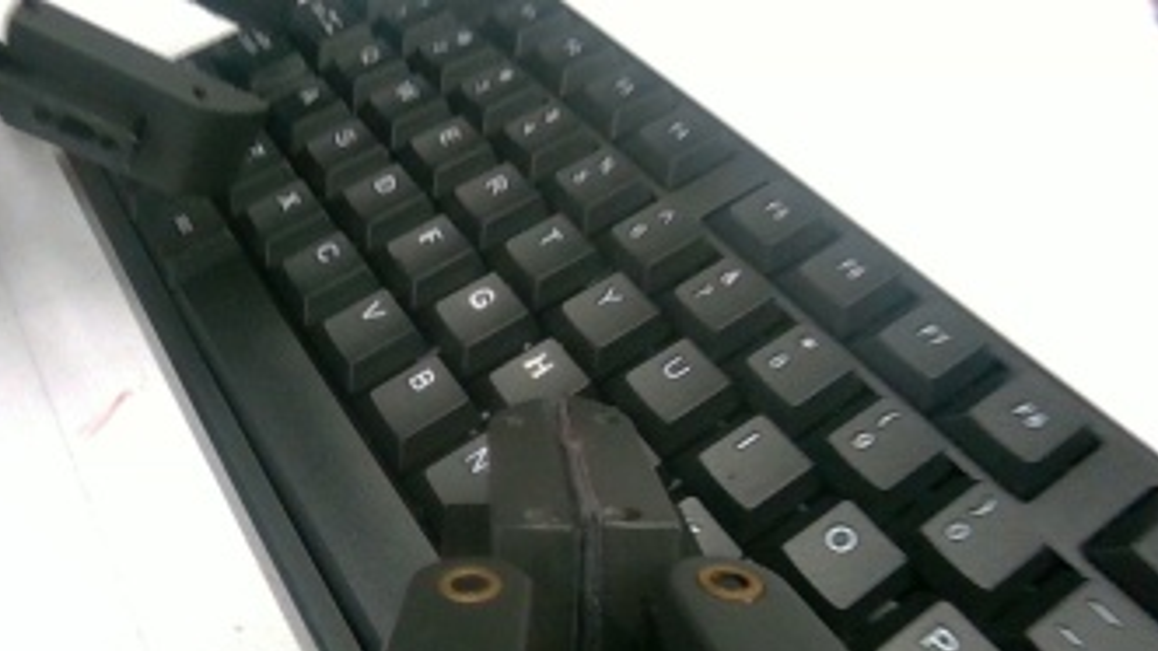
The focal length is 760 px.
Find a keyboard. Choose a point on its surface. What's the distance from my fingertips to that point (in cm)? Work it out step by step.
Where the fingertips would meet: pixel (545, 463), depth ≈ 11.2 cm
Keyboard: pixel (505, 236), depth ≈ 15.6 cm
Forward = object depth - fingertip depth = 15.6 - 11.2 = 4.4 cm
Right of the fingertips ≈ -0.5 cm
Down from the fingertips ≈ -4.4 cm
Distance = sqrt(forward^2 + right^2 + down^2) = sqrt(4.4^2 + (-0.5)^2 + (-4.4)^2) = 6.2 cm
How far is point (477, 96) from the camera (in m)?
0.17
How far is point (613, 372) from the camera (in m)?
0.14
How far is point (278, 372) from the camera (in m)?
0.14
